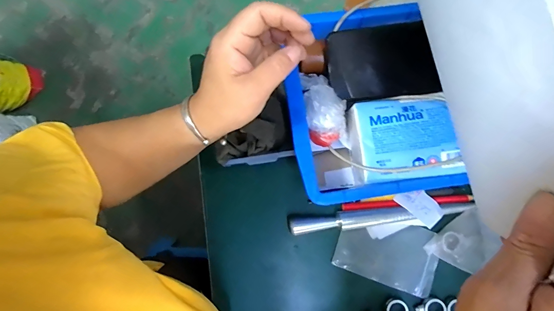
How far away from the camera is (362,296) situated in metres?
0.372

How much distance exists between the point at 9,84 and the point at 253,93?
4.250 ft

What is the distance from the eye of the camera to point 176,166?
0.317 metres

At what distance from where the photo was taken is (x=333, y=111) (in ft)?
1.025

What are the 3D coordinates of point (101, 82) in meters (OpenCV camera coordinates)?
(-0.712, -0.295, 1.220)

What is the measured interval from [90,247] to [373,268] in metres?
0.304

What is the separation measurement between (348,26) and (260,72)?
0.159m

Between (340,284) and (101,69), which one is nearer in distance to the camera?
(340,284)

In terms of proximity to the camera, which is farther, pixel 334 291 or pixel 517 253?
pixel 334 291

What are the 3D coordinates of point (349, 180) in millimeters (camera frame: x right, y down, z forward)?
(85, 29, 352)

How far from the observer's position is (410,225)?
0.376 meters

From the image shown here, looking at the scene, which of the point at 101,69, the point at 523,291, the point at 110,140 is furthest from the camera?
the point at 101,69

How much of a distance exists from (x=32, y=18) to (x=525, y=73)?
1731mm

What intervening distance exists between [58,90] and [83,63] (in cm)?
15.3

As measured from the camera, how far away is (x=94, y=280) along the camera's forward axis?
7.04 inches

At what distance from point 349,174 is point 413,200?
90 millimetres

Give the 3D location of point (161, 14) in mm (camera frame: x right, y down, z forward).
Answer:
(-454, -558, 1184)

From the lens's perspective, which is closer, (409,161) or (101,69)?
(409,161)

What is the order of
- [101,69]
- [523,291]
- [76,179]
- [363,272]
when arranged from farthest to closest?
[101,69], [363,272], [76,179], [523,291]

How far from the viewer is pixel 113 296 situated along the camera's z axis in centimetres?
18.6

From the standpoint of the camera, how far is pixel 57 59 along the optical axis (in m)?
1.333

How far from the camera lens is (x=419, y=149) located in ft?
0.980

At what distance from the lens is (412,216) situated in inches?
14.34
